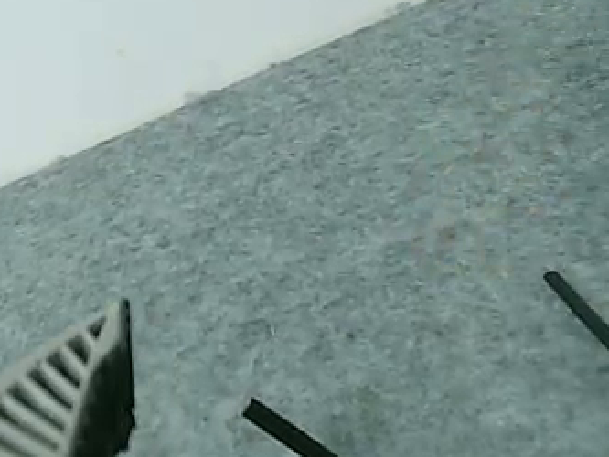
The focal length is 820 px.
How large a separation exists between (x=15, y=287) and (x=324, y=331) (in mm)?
128

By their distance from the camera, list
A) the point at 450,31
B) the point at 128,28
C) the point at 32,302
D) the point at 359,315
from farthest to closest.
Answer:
the point at 128,28
the point at 450,31
the point at 32,302
the point at 359,315

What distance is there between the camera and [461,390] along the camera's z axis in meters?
0.235

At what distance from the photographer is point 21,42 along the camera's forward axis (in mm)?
393

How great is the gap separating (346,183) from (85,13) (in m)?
0.176

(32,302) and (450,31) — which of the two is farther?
(450,31)

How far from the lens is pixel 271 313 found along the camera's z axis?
0.891 ft

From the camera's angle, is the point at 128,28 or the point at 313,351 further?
the point at 128,28

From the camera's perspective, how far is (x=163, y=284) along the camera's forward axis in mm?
293

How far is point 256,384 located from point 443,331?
57mm

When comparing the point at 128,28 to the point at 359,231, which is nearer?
the point at 359,231

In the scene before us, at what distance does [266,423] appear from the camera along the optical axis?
0.240 meters

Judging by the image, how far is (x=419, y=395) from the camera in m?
0.238

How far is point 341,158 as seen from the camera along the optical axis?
0.318 meters

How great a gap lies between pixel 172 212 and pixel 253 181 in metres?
0.034

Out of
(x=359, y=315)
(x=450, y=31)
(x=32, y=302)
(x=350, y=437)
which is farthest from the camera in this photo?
(x=450, y=31)

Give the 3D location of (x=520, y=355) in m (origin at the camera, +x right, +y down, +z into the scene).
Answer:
(0.059, 0.035, 0.239)

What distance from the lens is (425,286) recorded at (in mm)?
264

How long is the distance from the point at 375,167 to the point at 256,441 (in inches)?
4.56

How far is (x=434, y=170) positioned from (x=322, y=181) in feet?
0.133

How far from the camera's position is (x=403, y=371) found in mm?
244

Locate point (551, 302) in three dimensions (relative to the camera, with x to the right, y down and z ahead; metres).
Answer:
(0.070, 0.021, 0.248)

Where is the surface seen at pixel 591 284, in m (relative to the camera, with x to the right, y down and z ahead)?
(0.082, 0.016, 0.249)
